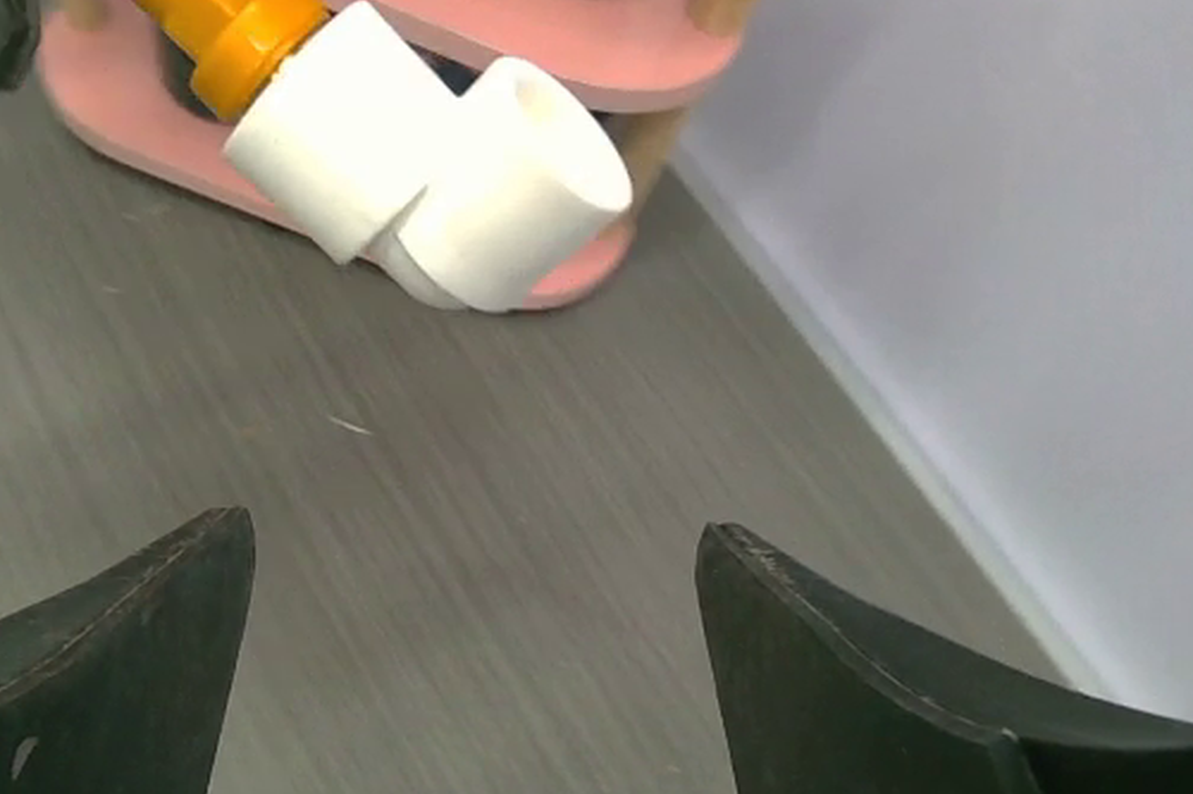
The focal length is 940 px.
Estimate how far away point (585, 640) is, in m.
0.505
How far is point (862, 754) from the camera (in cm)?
8.5
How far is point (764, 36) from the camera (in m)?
0.648
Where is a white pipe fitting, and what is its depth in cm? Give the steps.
Position in the image: (425, 158)
Edge pixels: (334, 258), (528, 64)
Apparent size = √((528 − 334)² + (258 − 64)²) = 274 px
Real size ≈ 4.3 cm
Distance = focal length × real size / apparent size = 940 × 4.3 / 274 = 14.8 cm
